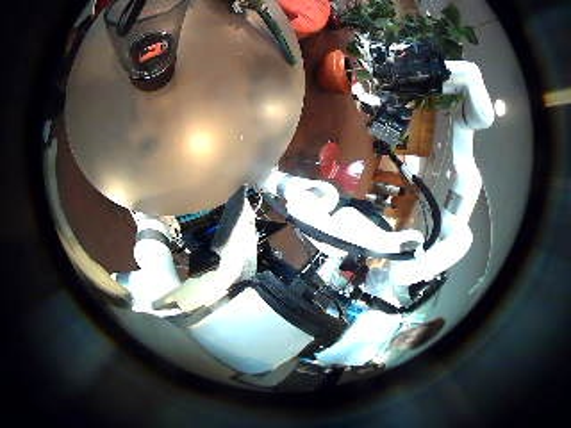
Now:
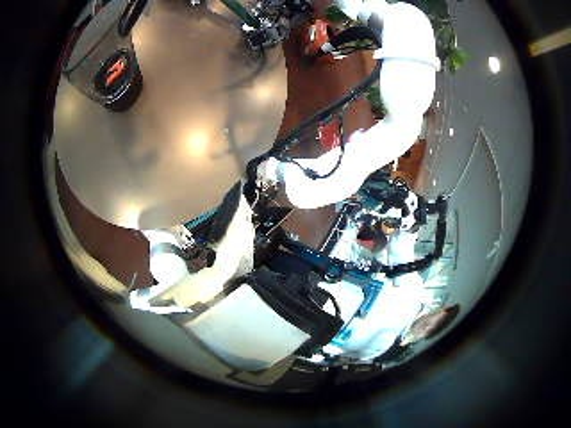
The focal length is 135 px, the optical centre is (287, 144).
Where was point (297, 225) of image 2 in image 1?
[284, 242]
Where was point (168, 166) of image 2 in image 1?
[179, 156]
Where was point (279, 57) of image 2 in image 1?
[300, 78]
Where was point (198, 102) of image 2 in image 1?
[222, 103]
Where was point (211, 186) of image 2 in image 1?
[215, 185]
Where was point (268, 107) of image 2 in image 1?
[282, 121]
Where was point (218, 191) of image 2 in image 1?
[224, 192]
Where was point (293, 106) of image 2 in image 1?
[302, 126]
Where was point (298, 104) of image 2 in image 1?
[307, 125]
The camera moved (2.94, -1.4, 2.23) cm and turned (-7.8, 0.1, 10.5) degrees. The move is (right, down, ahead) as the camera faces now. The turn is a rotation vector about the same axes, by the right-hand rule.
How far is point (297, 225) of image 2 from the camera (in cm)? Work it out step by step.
Match in image 1: (284, 242)
Lens distortion: too large to triangulate
Estimated depth ≈ 197.3 cm
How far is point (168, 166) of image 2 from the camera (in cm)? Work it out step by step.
Match in image 1: (179, 156)
Lens distortion: too large to triangulate
Estimated depth ≈ 26.3 cm
